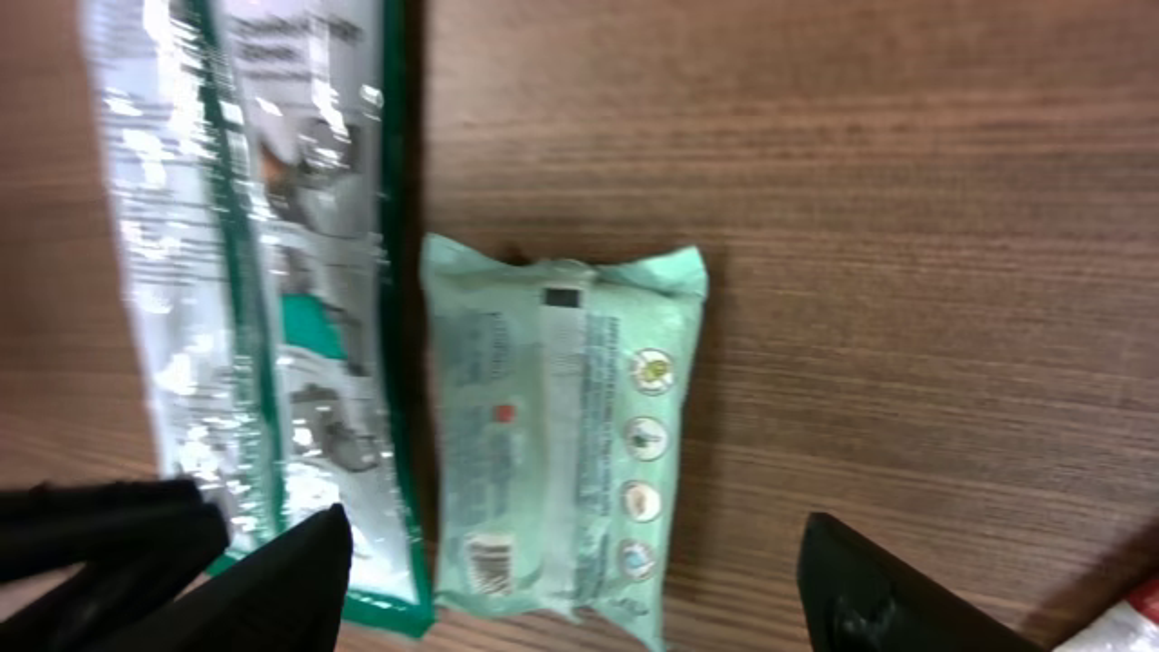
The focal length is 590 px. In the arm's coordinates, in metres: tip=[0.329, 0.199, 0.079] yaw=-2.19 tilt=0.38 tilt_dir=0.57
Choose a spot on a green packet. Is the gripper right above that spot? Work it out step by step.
Green packet: pixel (565, 334)
Spot straight below the gripper: (663, 387)
Offset right in the picture ≈ -0.027 m
Offset up in the picture ≈ 0.012 m
Picture right, in the arm's axes = (cos(yaw), sin(yaw)) = (cos(-2.19), sin(-2.19)) = (-0.580, -0.814)
Picture up, in the arm's axes = (-sin(yaw), cos(yaw)) = (0.814, -0.580)
Move = offset right · picture right + offset up · picture up = -0.027 · (-0.580, -0.814) + 0.012 · (0.814, -0.580) = (0.025, 0.015) m
New position = tip + move = (0.329, 0.199) + (0.025, 0.015) = (0.354, 0.214) m
Length of the move = √(0.025² + 0.015²) = 0.029 m
Lined up (within 0.02 m)? 0.029 ≥ 0.02, so no
